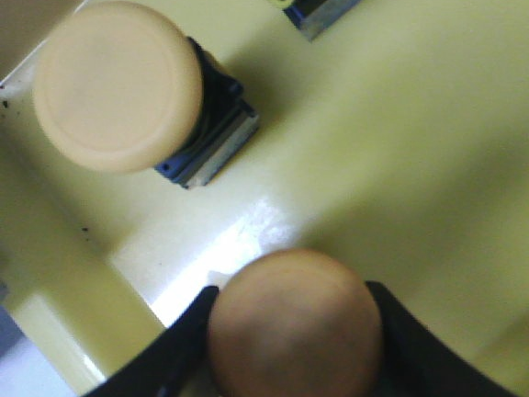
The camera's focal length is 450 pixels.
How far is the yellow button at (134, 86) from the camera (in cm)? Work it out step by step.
Real size ≈ 3.8 cm
Edges: (34, 86), (202, 86)
Size in pixels = 202 − 34 = 168 px
Depth = focal length × real size ÷ size in pixels = 450 × 3.8 ÷ 168 = 10.2 cm
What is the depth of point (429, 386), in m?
0.071
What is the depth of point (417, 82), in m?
0.170
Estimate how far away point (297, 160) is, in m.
0.174
